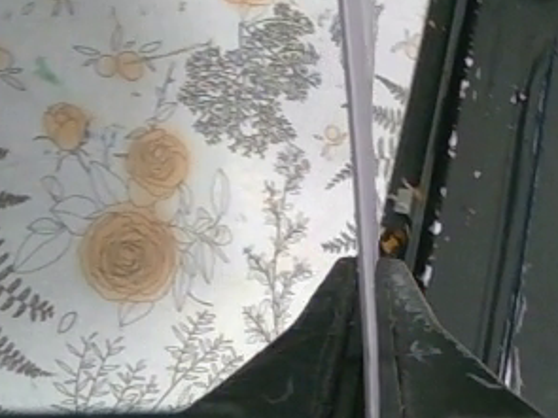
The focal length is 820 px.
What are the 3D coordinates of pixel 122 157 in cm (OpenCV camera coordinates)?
(-6.3, -2.2, 34.7)

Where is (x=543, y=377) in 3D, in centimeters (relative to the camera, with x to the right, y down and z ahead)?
(14.5, 9.2, 43.4)

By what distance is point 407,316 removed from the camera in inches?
4.36

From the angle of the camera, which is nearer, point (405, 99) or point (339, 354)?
point (339, 354)

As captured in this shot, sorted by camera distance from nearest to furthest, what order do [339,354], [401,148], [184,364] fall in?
[339,354], [184,364], [401,148]

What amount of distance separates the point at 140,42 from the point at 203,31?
0.100 ft

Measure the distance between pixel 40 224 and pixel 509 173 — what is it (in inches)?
10.00

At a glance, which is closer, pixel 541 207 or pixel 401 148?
pixel 401 148

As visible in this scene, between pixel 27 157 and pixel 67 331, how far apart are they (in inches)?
2.72

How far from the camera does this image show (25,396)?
31.6 cm

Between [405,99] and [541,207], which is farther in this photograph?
[541,207]

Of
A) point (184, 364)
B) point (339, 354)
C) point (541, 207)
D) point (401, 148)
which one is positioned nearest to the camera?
point (339, 354)

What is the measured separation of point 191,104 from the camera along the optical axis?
0.366 meters

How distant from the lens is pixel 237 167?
0.371 meters

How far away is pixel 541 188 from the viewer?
458 millimetres

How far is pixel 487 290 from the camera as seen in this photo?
428 mm

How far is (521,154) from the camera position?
455 millimetres

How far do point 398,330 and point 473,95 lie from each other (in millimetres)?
362

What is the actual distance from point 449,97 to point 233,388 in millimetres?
374

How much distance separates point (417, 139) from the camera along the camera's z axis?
0.428 m

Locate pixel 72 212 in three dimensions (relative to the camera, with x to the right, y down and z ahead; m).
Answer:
(-0.080, 0.001, 0.335)

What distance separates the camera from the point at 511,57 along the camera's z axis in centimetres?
46.4

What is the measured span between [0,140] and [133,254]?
0.220 feet
